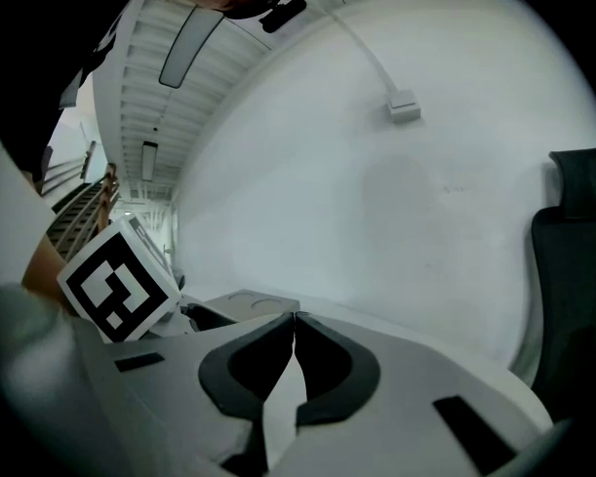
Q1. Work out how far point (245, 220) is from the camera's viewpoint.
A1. 75.0 centimetres

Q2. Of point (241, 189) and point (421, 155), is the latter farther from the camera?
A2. no

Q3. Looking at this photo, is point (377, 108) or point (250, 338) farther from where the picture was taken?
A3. point (377, 108)

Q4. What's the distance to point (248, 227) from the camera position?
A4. 73.6 centimetres

